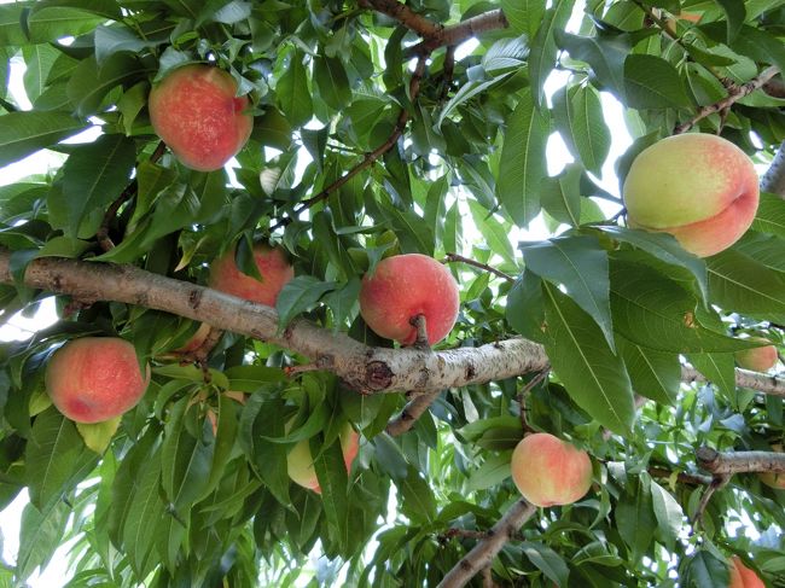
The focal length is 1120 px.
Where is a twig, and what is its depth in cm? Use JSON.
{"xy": [366, 157], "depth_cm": 80.9}
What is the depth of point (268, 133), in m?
0.754
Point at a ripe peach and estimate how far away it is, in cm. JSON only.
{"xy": [693, 191], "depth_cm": 65.7}
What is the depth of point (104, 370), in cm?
74.0
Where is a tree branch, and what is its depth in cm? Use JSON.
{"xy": [728, 99], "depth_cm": 73.6}
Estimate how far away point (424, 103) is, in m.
0.843
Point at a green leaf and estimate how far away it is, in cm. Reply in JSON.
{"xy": [587, 362], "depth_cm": 64.8}
